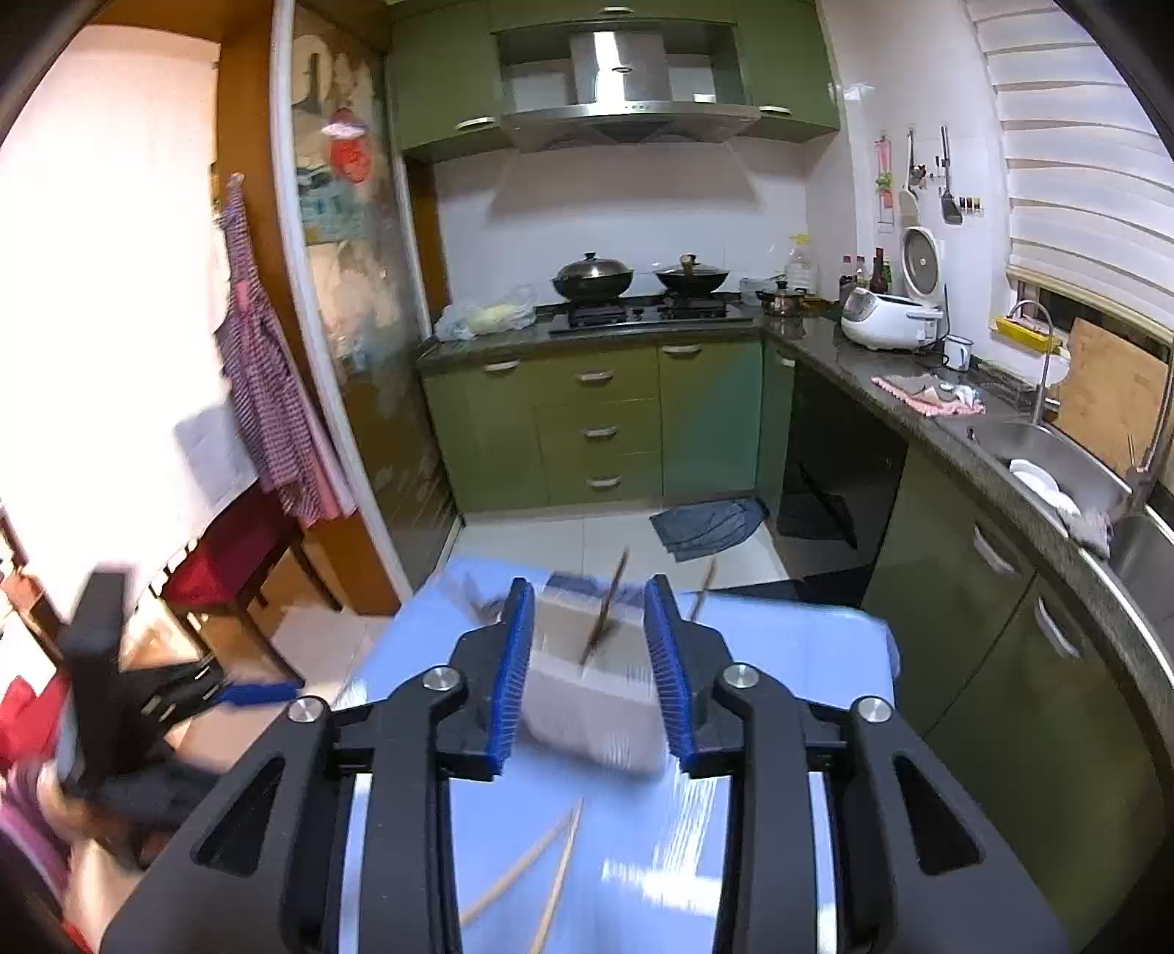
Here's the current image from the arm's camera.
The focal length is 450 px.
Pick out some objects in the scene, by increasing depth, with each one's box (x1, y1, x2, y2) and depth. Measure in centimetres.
- white mug: [944, 335, 973, 371], 94.3 cm
- checkered apron: [216, 176, 324, 526], 99.5 cm
- red chair: [159, 484, 342, 686], 103.0 cm
- white rice cooker: [842, 226, 944, 350], 106.8 cm
- black wok: [655, 255, 729, 297], 155.2 cm
- gas stove: [547, 294, 757, 335], 163.5 cm
- dark floor mat: [650, 498, 765, 563], 178.2 cm

